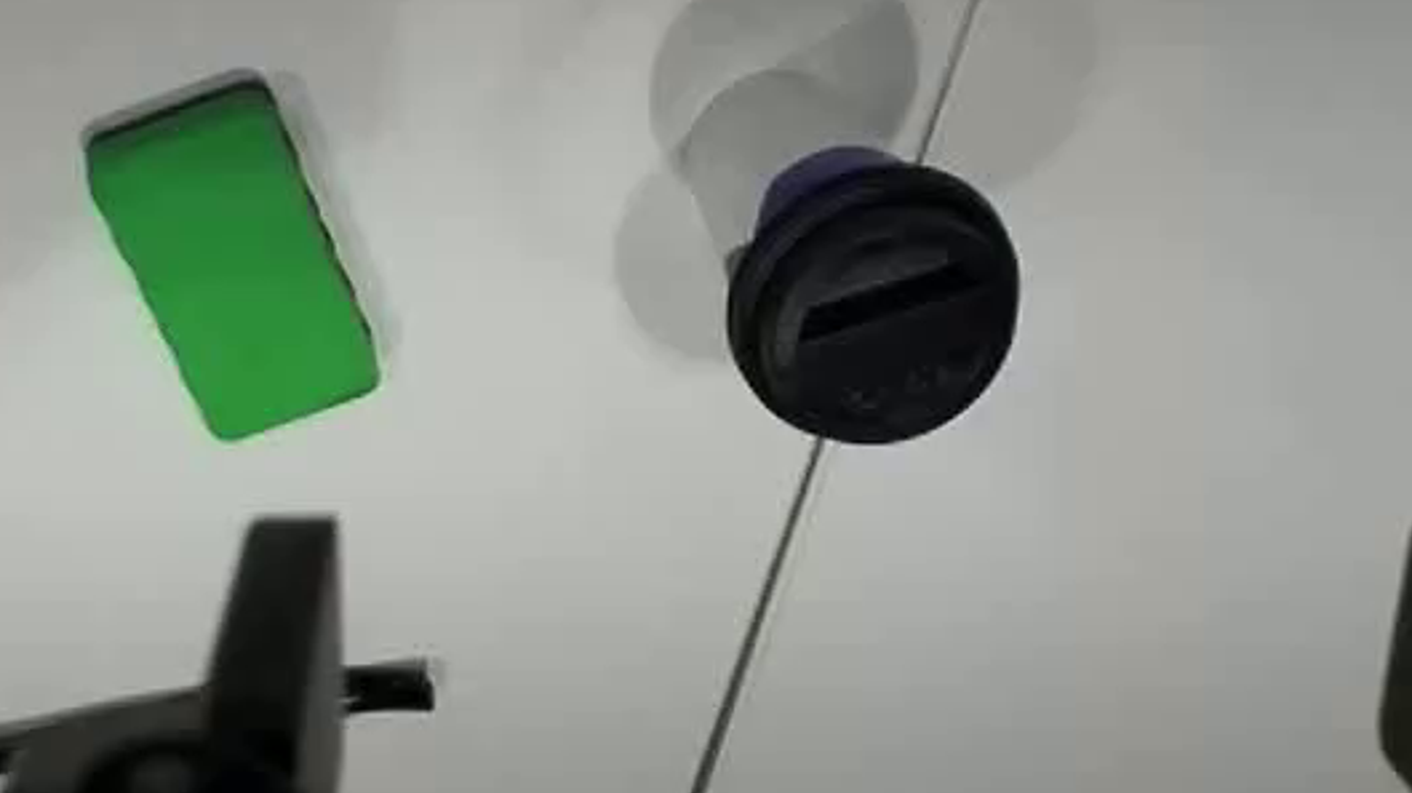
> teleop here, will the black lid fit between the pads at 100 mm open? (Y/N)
Y.
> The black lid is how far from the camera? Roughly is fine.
Roughly 503 mm.
